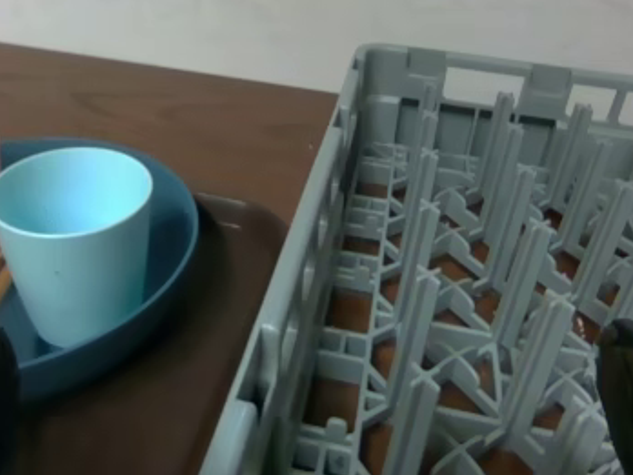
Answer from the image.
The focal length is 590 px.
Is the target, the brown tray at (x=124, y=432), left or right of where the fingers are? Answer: Left, no doubt.
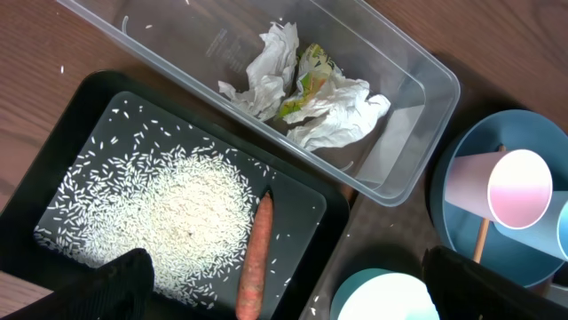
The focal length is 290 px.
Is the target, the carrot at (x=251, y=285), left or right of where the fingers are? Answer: Left, no doubt.
